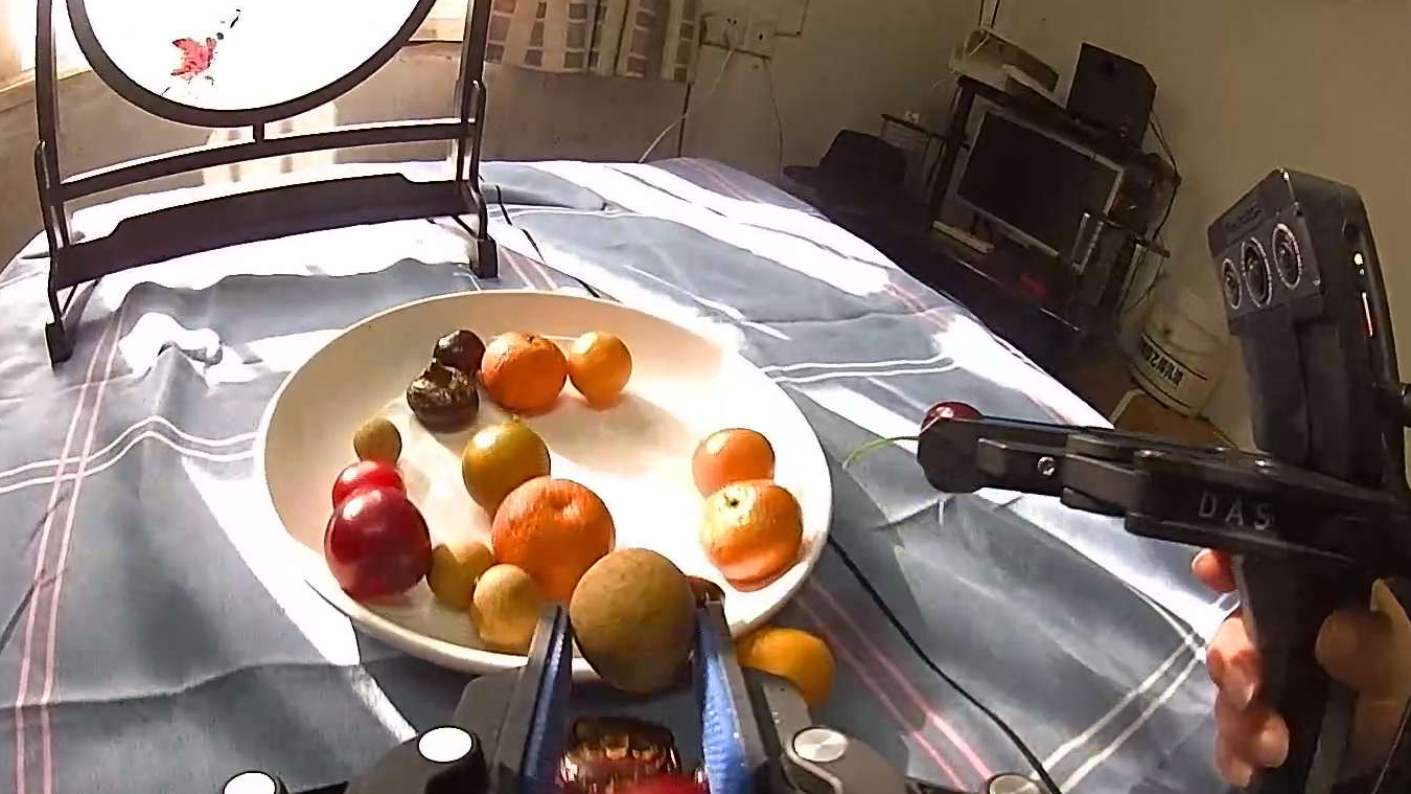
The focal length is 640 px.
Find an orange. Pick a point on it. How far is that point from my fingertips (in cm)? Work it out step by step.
Where the fingertips would meet: at (629, 634), depth ≈ 13.1 cm
Orange: at (523, 371), depth ≈ 31.4 cm
Ahead = object depth - fingertip depth = 31.4 - 13.1 = 18.3 cm
Right of the fingertips ≈ -5.3 cm
Down from the fingertips ≈ -8.2 cm
Total distance = √(ahead² + right² + down²) = √(18.3² + (-5.3)² + (-8.2)²) = 20.7 cm
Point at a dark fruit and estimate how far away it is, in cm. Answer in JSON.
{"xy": [377, 546], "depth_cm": 20.4}
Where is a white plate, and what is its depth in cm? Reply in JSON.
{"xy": [691, 386], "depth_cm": 36.0}
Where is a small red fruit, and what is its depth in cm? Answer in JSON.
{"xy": [361, 475], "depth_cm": 23.4}
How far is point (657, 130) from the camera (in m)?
1.201
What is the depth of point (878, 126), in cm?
141.9
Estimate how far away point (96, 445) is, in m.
0.253
